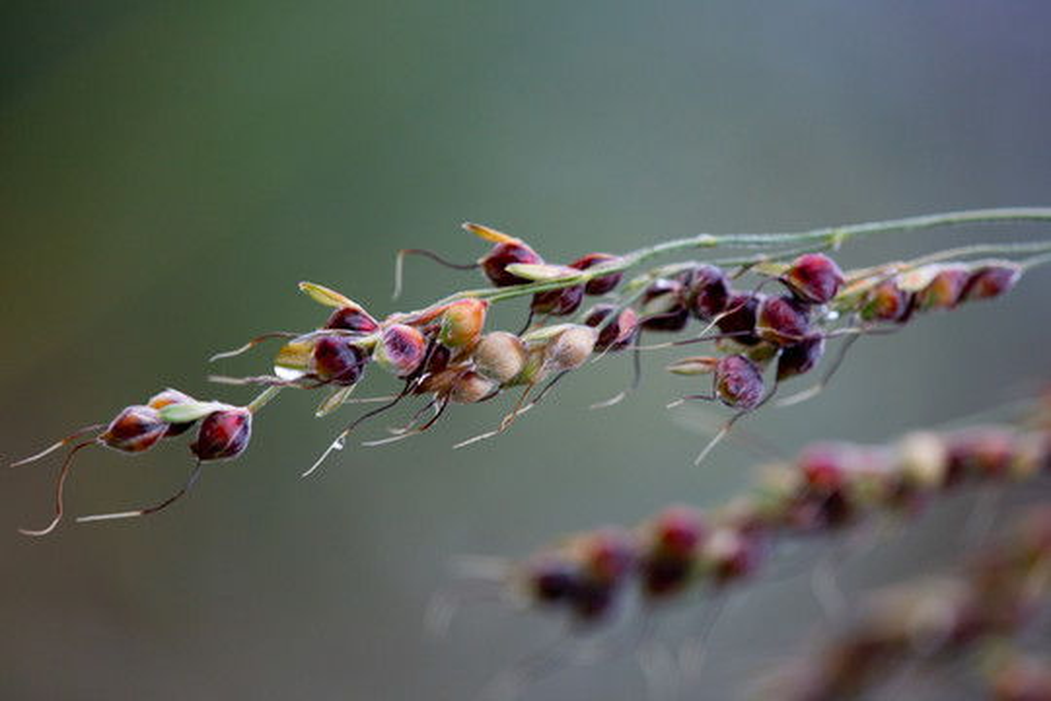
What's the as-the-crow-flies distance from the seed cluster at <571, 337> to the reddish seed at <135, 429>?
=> 2.8 centimeters
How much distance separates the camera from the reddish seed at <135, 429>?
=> 8.6 centimeters
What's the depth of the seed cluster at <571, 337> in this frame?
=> 9.3 centimeters
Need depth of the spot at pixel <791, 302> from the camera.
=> 9.7 centimeters
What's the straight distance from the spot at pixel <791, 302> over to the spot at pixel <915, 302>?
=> 1.1 centimeters
